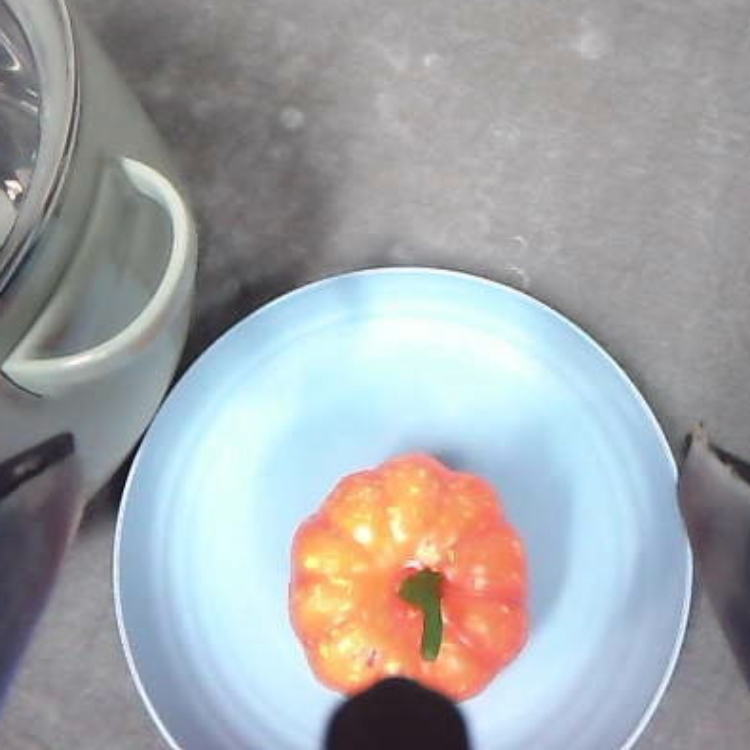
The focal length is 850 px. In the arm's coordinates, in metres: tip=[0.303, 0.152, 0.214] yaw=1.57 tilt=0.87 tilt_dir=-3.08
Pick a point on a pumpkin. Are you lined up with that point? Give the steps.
Pumpkin: pixel (409, 570)
Spot straight below the gripper: (406, 599)
Offset right in the picture ≈ 0.001 m
Offset up in the picture ≈ 0.009 m
Picture right, in the arm's axes = (cos(yaw), sin(yaw)) = (cos(1.57), sin(1.57)) = (0.001, 1.000)
Picture up, in the arm's axes = (-sin(yaw), cos(yaw)) = (-1.000, 0.001)
Move = offset right · picture right + offset up · picture up = 0.001 · (0.001, 1.000) + 0.009 · (-1.000, 0.001) = (-0.009, 0.001) m
New position = tip + move = (0.303, 0.152) + (-0.009, 0.001) = (0.294, 0.153) m
Length of the move = √((-0.009)² + 0.001²) = 0.009 m
Lined up (within 0.02 m)? 0.009 < 0.02, so yes
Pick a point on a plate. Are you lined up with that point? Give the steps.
Plate: pixel (388, 350)
Spot straight below the gripper: (406, 599)
Offset right in the picture ≈ -0.008 m
Offset up in the picture ≈ 0.104 m
Picture right, in the arm's axes = (cos(yaw), sin(yaw)) = (cos(1.57), sin(1.57)) = (0.001, 1.000)
Picture up, in the arm's axes = (-sin(yaw), cos(yaw)) = (-1.000, 0.001)
Move = offset right · picture right + offset up · picture up = -0.008 · (0.001, 1.000) + 0.104 · (-1.000, 0.001) = (-0.104, -0.008) m
New position = tip + move = (0.303, 0.152) + (-0.104, -0.008) = (0.199, 0.144) m
Length of the move = √((-0.104)² + (-0.008)²) = 0.104 m
Lined up (within 0.02 m)? 0.104 ≥ 0.02, so no
